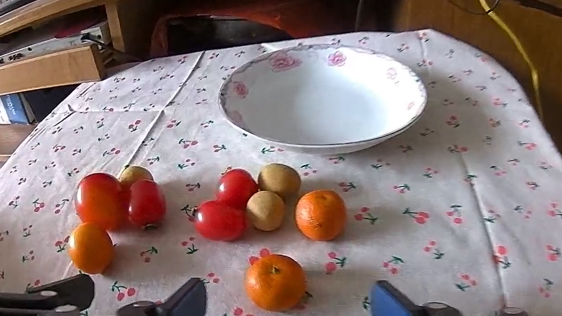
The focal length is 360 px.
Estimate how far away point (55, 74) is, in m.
0.434
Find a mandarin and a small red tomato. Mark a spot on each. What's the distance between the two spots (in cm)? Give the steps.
Mandarin: at (320, 211), depth ≈ 21.3 cm
Small red tomato: at (217, 222), depth ≈ 21.9 cm
Gap in the image plane ≈ 6.4 cm
Depth gap = 21.9 - 21.3 = 0.6 cm
Distance = sqrt(gap in the image plane^2 + depth gap^2) = sqrt(6.4^2 + 0.6^2) = 6.4 cm
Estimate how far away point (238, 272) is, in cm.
21.4
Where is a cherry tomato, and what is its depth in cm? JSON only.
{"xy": [146, 202], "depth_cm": 23.0}
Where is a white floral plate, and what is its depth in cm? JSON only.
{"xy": [317, 100], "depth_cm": 33.3}
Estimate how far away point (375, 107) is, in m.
0.316
